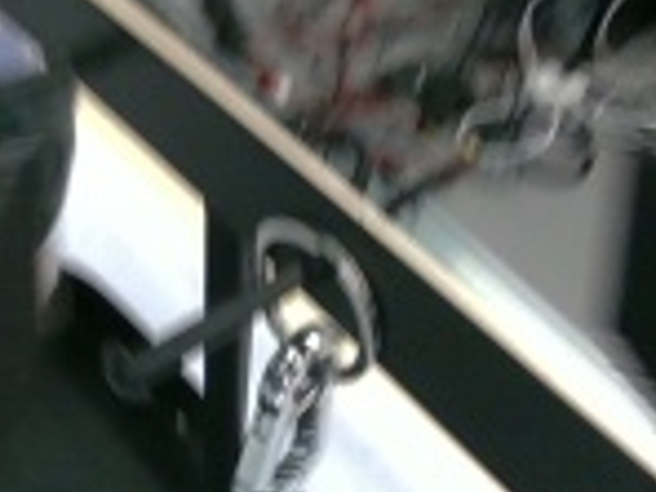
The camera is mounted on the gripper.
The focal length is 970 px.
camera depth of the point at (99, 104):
0.19 meters
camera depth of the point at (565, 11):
1.53 meters
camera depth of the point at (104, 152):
0.42 meters
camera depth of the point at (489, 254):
1.31 meters
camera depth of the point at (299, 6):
1.62 meters
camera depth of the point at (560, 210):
1.39 meters
